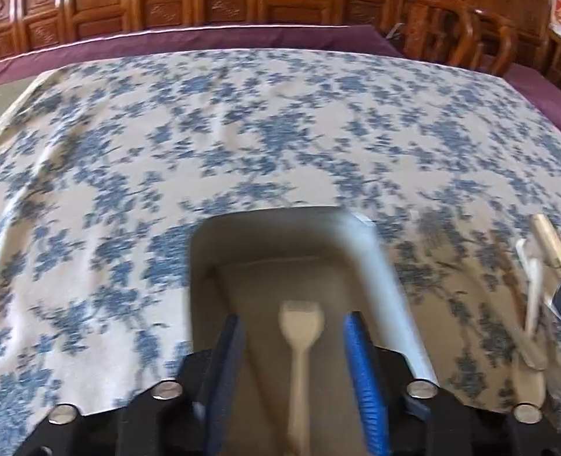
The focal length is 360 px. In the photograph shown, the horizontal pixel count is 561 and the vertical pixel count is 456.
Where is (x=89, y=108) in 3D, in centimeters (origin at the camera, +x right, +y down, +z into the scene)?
(-26.9, -16.8, 43.3)

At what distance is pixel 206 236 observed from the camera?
23.4 cm

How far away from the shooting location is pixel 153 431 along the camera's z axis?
0.06m

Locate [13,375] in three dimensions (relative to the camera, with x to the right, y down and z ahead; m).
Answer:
(-0.195, 0.105, 0.190)

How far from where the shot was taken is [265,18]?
3.621 ft

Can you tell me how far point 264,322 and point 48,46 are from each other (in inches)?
54.92

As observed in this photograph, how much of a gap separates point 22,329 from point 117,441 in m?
0.23

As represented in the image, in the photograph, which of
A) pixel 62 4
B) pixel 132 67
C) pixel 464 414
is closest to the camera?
pixel 464 414

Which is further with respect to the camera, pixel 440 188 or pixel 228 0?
pixel 228 0

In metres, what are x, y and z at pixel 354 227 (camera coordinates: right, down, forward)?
(0.052, 0.000, 0.248)

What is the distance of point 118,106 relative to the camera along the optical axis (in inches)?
17.19

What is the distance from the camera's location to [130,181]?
332mm

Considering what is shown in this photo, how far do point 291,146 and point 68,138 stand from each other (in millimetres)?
276

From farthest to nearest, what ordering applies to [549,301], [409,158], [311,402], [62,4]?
[62,4] > [409,158] > [549,301] > [311,402]

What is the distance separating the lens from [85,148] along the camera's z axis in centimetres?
36.9

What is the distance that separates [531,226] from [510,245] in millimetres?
57

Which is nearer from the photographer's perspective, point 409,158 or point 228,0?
point 409,158

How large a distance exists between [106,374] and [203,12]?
1.22 m

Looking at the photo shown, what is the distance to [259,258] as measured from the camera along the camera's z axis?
0.27 metres

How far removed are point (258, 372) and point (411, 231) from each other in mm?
187

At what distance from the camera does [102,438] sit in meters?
0.07

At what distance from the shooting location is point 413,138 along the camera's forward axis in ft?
1.39

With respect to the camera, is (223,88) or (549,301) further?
(223,88)
